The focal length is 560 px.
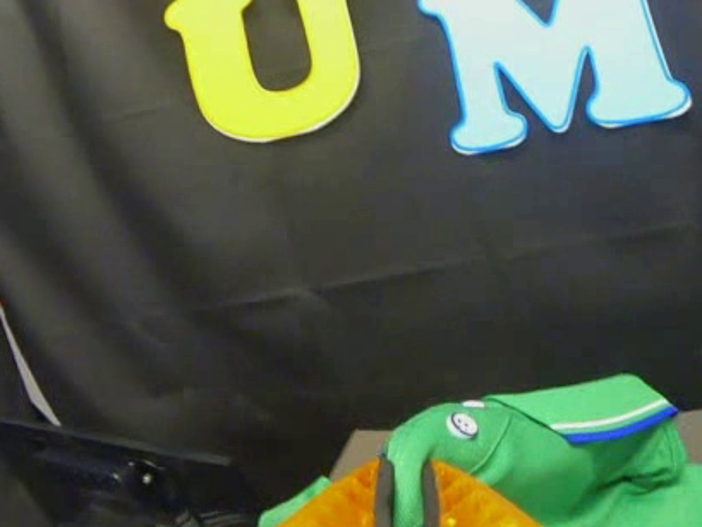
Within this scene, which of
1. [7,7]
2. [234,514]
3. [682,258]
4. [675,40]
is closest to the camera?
[234,514]

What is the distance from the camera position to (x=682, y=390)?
2.649 ft

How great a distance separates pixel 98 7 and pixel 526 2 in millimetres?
718

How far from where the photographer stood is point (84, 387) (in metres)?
0.961

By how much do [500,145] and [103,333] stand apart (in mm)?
773

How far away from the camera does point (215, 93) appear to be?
84.6 cm

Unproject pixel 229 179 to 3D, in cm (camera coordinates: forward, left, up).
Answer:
(87.8, 19.7, 15.1)

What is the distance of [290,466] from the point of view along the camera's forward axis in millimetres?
1017

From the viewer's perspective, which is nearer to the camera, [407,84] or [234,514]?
[234,514]

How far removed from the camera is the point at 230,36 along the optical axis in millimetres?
816

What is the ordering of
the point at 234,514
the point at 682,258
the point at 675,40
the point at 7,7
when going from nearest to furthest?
the point at 234,514 → the point at 675,40 → the point at 682,258 → the point at 7,7

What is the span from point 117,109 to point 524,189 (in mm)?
677

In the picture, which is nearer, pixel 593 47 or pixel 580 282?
pixel 593 47

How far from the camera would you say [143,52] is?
837 millimetres

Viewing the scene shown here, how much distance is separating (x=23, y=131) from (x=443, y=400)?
914 mm

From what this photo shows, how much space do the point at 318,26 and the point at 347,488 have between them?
0.818 meters

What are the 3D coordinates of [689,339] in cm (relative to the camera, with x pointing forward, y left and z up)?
(77.6, -53.3, -14.9)

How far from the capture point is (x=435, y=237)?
33.13 inches

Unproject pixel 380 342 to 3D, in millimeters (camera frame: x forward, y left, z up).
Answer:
(910, -46, -148)

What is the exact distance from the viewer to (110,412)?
3.229 feet

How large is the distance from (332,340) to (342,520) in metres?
0.816

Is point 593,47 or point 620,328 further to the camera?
point 620,328

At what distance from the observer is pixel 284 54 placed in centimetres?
81.4
